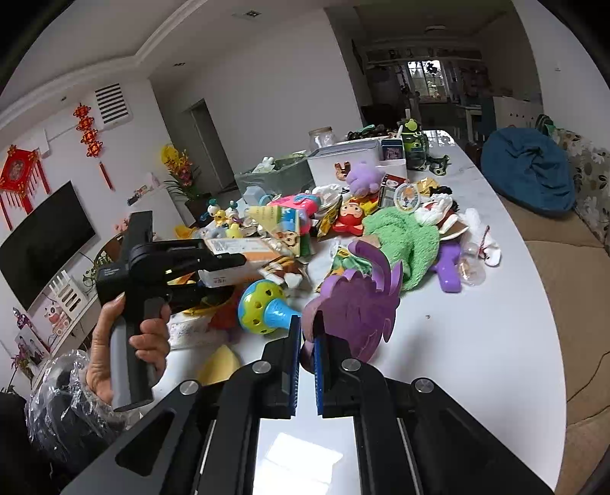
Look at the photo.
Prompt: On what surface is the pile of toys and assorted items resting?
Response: A white, glossy table

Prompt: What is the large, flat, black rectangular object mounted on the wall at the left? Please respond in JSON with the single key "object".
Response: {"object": "television"}

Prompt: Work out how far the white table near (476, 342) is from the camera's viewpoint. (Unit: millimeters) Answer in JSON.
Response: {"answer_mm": 178}

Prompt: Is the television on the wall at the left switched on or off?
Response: Switched off

